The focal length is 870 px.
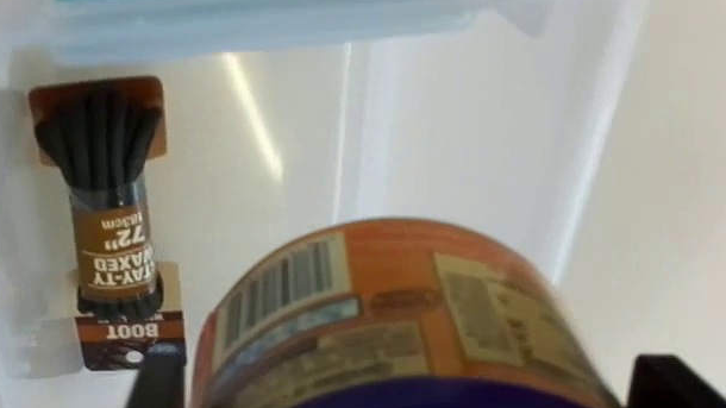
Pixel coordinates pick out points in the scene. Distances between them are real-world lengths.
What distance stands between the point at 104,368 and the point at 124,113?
0.430 ft

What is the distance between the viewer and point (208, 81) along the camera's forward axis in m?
0.334

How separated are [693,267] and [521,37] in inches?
7.38

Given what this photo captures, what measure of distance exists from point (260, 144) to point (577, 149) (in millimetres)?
146

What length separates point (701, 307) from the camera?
1.660ft

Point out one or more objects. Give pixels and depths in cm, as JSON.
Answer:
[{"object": "tub", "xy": [398, 326], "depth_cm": 13.9}, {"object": "open box", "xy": [267, 23], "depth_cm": 18.7}]

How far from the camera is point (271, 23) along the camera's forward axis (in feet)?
0.614

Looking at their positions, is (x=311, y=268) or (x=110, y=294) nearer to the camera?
(x=311, y=268)

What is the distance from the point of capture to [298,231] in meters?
0.391

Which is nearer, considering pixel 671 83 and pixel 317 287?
pixel 317 287

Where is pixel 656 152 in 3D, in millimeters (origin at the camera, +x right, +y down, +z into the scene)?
(131, -22, 427)

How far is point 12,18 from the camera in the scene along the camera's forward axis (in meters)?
0.296

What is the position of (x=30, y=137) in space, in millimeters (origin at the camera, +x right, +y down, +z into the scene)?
(-127, -26, 325)

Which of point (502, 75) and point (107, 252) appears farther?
point (502, 75)

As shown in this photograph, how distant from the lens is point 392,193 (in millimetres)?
393

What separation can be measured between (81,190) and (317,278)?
0.605ft

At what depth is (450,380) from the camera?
127mm

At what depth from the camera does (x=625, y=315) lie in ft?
1.613
